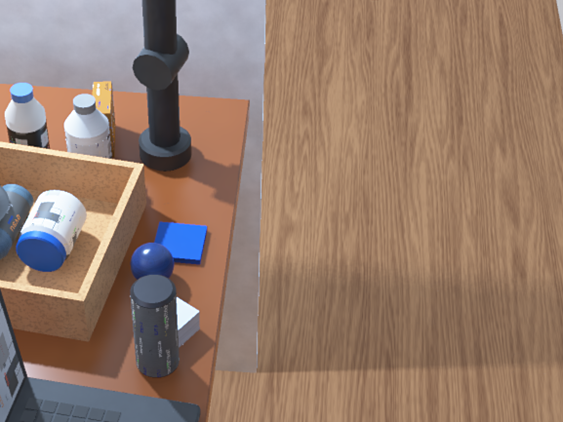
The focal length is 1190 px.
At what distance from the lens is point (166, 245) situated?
160.4cm

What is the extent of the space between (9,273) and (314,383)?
1.133 meters

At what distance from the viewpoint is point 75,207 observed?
157.8 centimetres

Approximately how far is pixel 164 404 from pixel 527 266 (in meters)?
1.625

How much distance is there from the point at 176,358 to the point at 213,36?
2.377ft

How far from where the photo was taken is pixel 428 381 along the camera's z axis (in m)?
2.585

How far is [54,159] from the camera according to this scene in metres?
1.637

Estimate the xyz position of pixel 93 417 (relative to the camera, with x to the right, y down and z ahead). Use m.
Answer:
(-0.220, 0.241, 1.387)

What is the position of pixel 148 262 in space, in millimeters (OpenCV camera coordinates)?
(-170, 66, 1522)

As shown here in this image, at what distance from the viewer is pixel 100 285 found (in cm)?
150.3

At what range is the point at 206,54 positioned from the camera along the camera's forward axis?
6.619 feet

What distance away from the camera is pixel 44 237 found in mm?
1524

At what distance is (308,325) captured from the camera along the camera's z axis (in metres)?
2.695
